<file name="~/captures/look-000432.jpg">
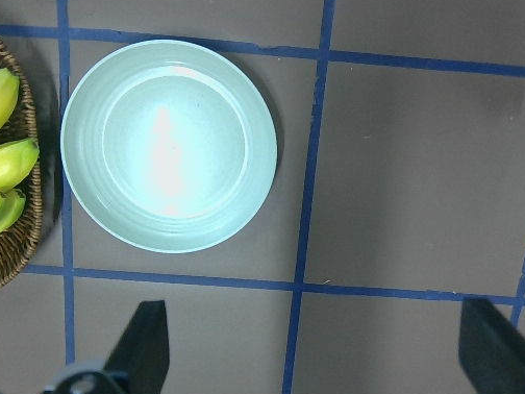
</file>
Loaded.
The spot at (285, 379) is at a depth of 54 cm.
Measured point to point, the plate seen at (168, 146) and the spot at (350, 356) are 30 cm apart.
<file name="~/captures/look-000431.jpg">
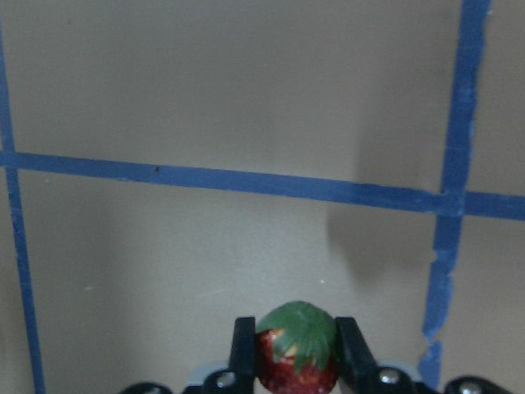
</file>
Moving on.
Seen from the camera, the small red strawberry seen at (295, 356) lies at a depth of 13 cm.
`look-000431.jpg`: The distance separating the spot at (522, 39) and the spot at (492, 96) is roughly 2 cm.
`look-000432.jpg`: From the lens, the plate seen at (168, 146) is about 47 cm away.
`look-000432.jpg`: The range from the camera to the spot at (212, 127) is 46 cm.
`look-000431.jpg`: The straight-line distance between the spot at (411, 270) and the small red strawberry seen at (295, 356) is 7 cm.
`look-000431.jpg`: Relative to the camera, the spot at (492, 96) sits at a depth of 16 cm.
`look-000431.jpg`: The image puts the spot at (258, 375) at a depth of 14 cm.
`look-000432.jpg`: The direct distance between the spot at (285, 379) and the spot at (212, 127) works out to 29 cm.
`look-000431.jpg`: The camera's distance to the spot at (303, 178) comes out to 19 cm.
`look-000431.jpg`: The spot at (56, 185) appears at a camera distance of 24 cm.
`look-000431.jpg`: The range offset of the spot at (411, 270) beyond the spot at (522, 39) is 3 cm.
